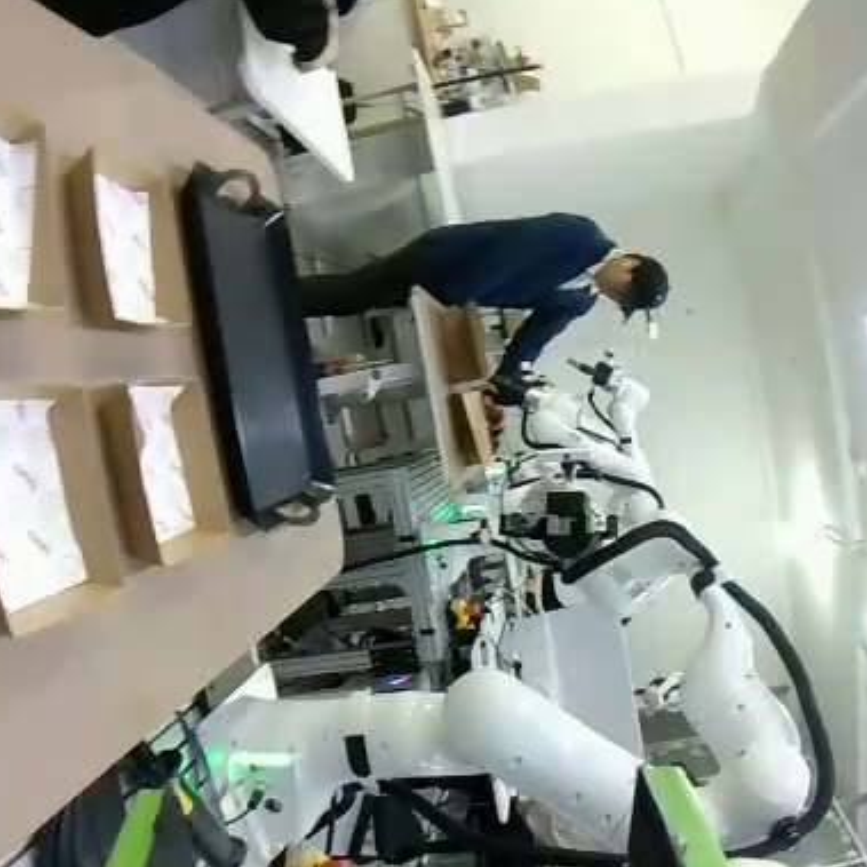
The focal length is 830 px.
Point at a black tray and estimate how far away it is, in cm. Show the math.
Pixel: (236, 234)
Edges: (223, 172), (286, 519)
Apparent size = √((286 − 223)² + (519 − 172)²) = 353 px
Physical size ≈ 39.5 cm
Distance from the camera = focal length × physical size / apparent size = 830 × 39.5 / 353 = 92.9 cm
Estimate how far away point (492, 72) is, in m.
3.900
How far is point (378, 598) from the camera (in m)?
2.524
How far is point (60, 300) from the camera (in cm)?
53.2
